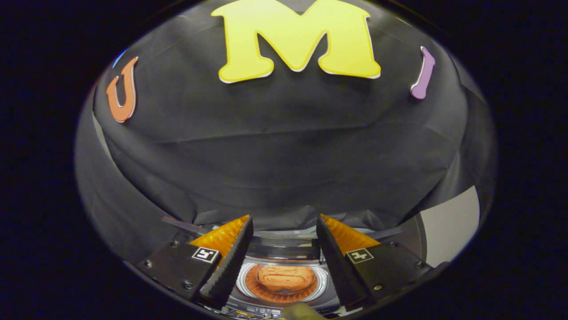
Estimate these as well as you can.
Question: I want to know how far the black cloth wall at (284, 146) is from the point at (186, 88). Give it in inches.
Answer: 13.5 in.

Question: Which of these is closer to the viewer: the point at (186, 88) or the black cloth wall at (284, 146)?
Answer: The point at (186, 88).

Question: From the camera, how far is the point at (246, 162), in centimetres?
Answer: 47.0 cm.

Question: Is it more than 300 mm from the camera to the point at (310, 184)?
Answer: Yes.

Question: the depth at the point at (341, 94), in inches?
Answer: 11.3 in.

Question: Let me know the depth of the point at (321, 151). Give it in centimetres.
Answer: 44.7 cm.

